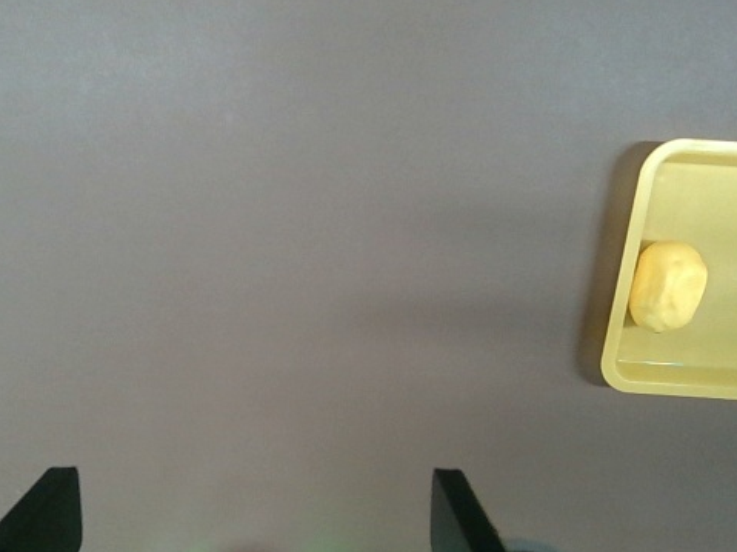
Estimate the physical length of the potato @ (670, 276) from the picture. In centimetres, please.
8.7 cm
How far into the scene is the potato @ (670, 276), counting from the camera? In centimetres, please.
55.0 cm
